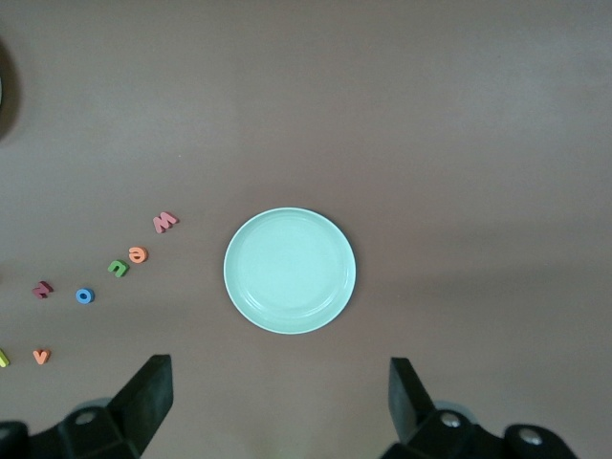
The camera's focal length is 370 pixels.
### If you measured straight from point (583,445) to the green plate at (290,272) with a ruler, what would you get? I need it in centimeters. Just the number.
57.1

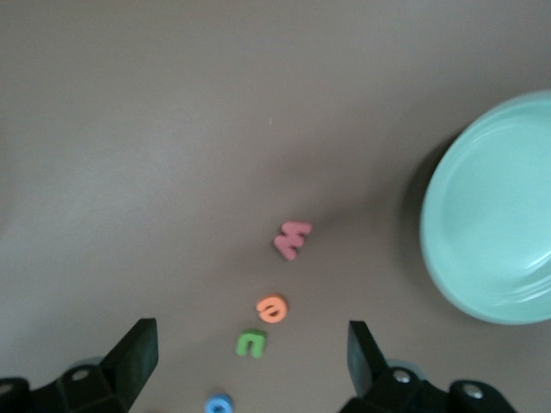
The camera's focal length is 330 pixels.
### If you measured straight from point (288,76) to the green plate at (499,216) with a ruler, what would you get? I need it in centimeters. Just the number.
22.9

